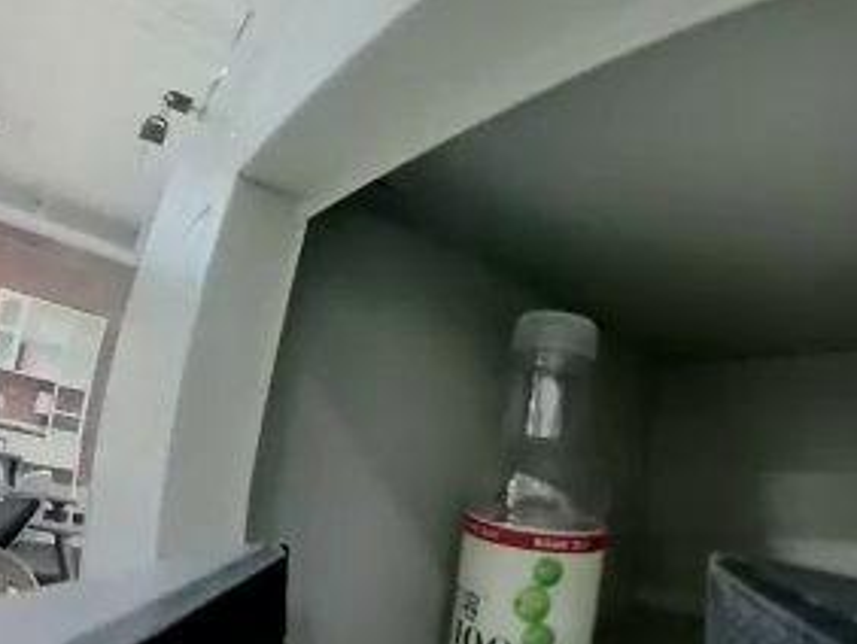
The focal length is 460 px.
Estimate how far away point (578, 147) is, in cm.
15.0
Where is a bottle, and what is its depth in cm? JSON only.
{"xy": [530, 533], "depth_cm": 17.0}
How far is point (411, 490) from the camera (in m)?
0.20
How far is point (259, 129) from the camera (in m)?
0.13
